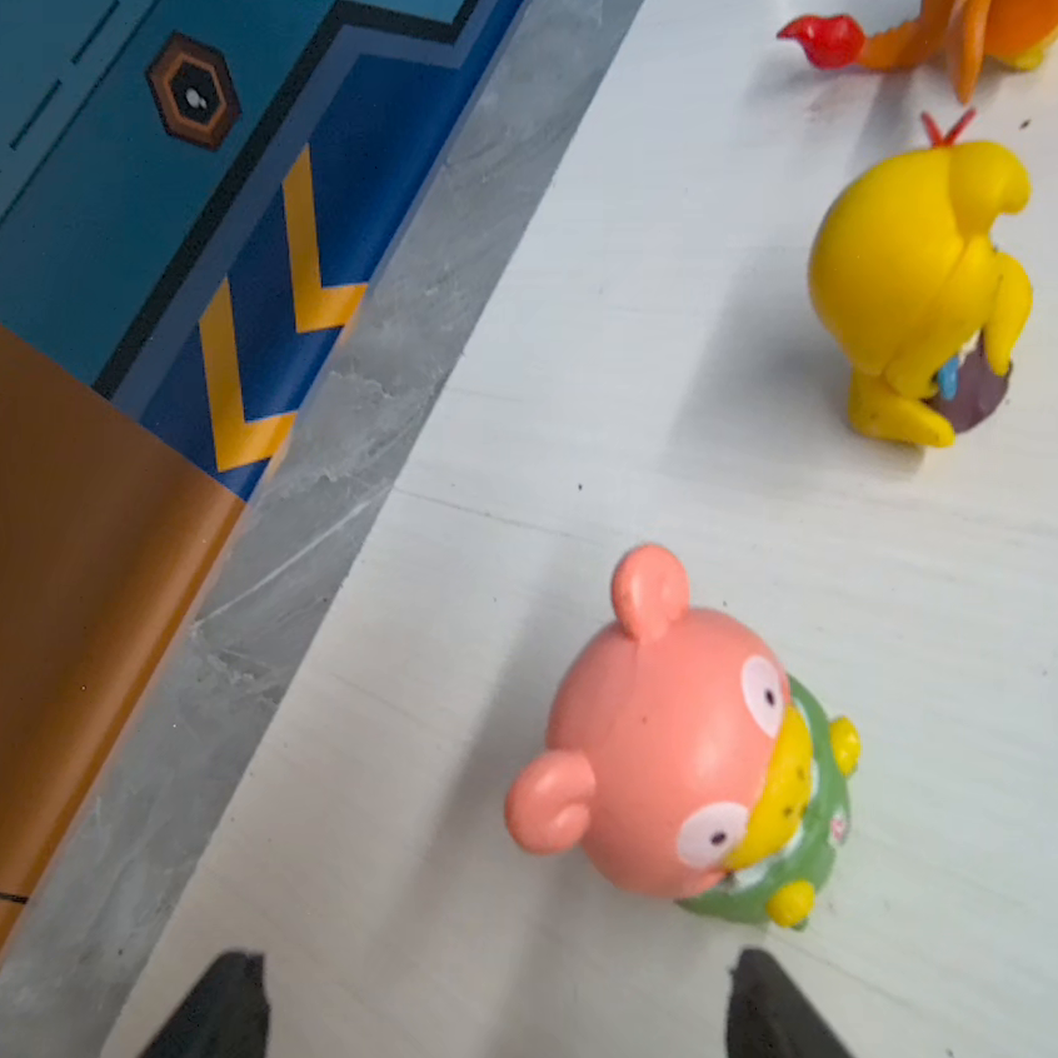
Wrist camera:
How wide must the gripper open to fit around the pink figurine near (685,779)? approx. 4.9 cm
Tell me: the yellow figurine near (911,279) or the pink figurine near (685,779), which is nearer the camera? the pink figurine
how far the pink figurine near (685,779) from the yellow figurine near (911,279) approx. 9.1 cm
